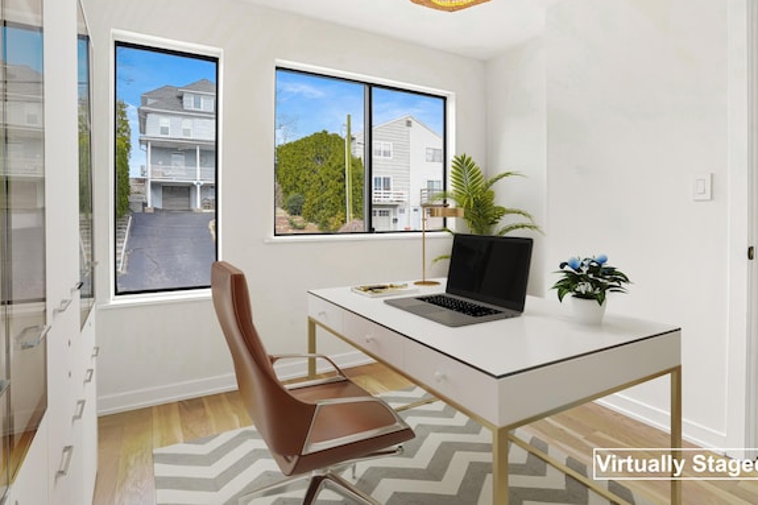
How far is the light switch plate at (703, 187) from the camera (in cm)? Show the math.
Edges: (702, 173), (702, 201)
Physical span ≈ 14.6 cm
Span in the image = 201 - 173 = 28 px
Focal length ≈ 450 px
Depth = focal length · physical span / span in the image = 450 · 14.6 / 28 = 234.6 cm
